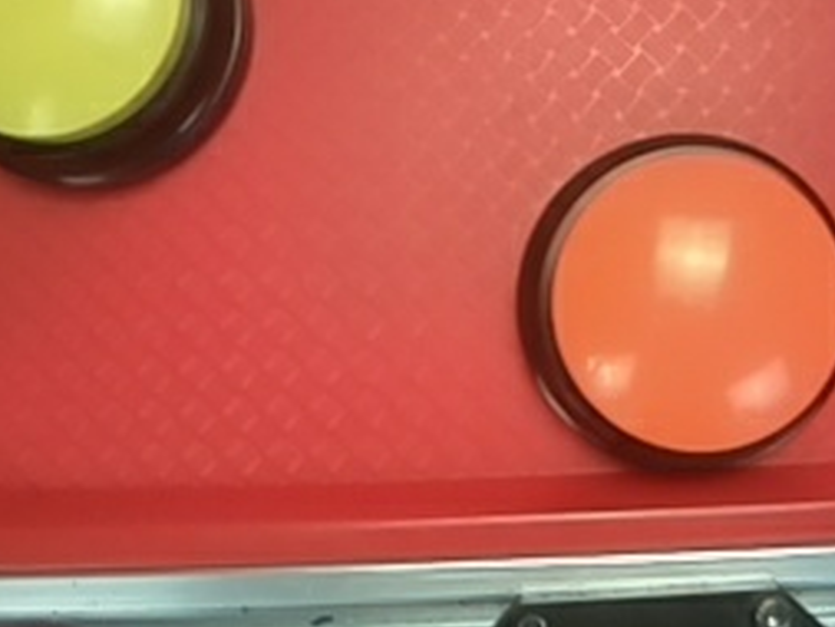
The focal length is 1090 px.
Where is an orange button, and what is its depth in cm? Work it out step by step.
Position in the image: (691, 298)
Edges: (689, 136), (689, 466)
Size in pixels = 466 − 136 = 330 px
True size ≈ 7.8 cm
Distance from the camera = focal length × true size / size in pixels = 1090 × 7.8 / 330 = 25.8 cm
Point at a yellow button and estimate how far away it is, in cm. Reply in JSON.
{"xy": [57, 4], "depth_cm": 25.5}
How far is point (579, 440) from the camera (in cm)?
28.5
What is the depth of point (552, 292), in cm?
25.9
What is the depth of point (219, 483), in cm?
28.4
